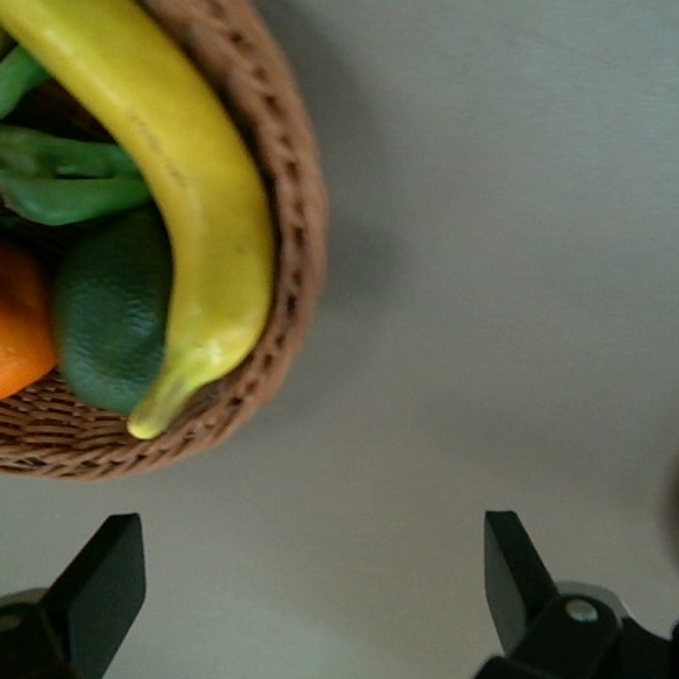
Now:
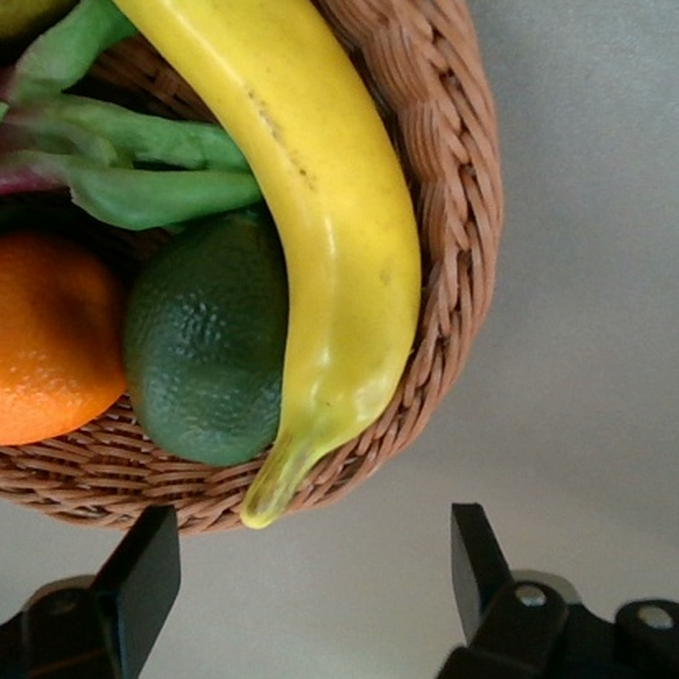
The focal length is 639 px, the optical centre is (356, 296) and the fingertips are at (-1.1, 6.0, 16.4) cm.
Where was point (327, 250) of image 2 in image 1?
[196, 230]
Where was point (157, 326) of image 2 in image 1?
[73, 297]
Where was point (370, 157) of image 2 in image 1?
[228, 161]
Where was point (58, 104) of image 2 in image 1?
out of view
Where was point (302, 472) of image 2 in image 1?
[179, 397]
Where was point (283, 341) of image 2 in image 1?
[168, 302]
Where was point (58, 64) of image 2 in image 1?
out of view
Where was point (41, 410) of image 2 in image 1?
out of view
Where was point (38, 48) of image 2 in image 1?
out of view
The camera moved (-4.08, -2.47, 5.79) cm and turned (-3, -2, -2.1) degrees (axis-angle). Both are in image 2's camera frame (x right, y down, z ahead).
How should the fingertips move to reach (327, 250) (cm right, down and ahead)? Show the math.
Match in image 1: (196, 230)
Lens distortion: small
With the camera's turn undone = (196, 230) rotated by (3, 2, 2.1) degrees = (222, 191)
Parallax in x = 222 − 327 = -105 px
Pixels from centre = 222 − 356 = -134 px
Depth = (focal length × move right − pixels from centre × move ahead) ÷ parallax = (639 × (-4.08) − (-134) × 5.79) ÷ (-105) = (-2607.12 − (-775.86)) ÷ (-105) = -1831.26 ÷ (-105) = 17.4 cm
Right of the camera = (x − centre x) × depth ÷ focal length = (327 − 356) × 17.4 ÷ 639 = -0.8 cm
Down from the camera = (y − centre y) × depth ÷ focal length = (250 − 296) × 17.4 ÷ 639 = -1.3 cm
Offset = (right, down, depth) − fingertips = (-0.8, -1.3, 17.4) − (-1.1, 6.0, 16.4) = (0.3, -7.3, 1.0) cm
Between the fingers? no
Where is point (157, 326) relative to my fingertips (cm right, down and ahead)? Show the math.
Match in image 1: (73, 297)
Lens distortion: small
With the camera's turn undone = (73, 297) rotated by (3, 2, 2.1) degrees = (100, 254)
Parallax in y = 254 − 326 = -72 px
Pixels from centre = 254 − 296 = -42 px
Depth = (focal length × move down − pixels from centre × move ahead) ÷ parallax = (639 × (-2.47) − (-42) × 5.79) ÷ (-72) = (-1578.33 − (-243.18)) ÷ (-72) = -1335.15 ÷ (-72) = 18.5 cm
Right of the camera = (x − centre x) × depth ÷ focal length = (157 − 356) × 18.5 ÷ 639 = -5.8 cm
Down from the camera = (y − centre y) × depth ÷ focal length = (326 − 296) × 18.5 ÷ 639 = 0.9 cm
Offset = (right, down, depth) − fingertips = (-5.8, 0.9, 18.5) − (-1.1, 6.0, 16.4) = (-4.7, -5.1, 2.1) cm
Between the fingers? no
